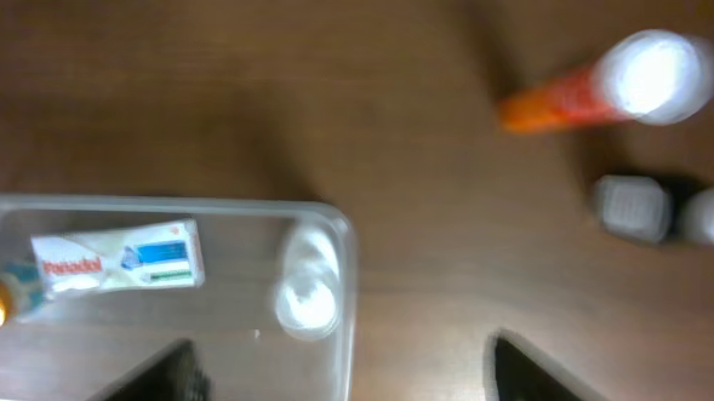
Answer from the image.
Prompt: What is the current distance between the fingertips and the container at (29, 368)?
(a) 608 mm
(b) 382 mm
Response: (b)

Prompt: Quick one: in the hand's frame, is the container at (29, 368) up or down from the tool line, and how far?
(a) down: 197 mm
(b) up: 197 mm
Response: (a)

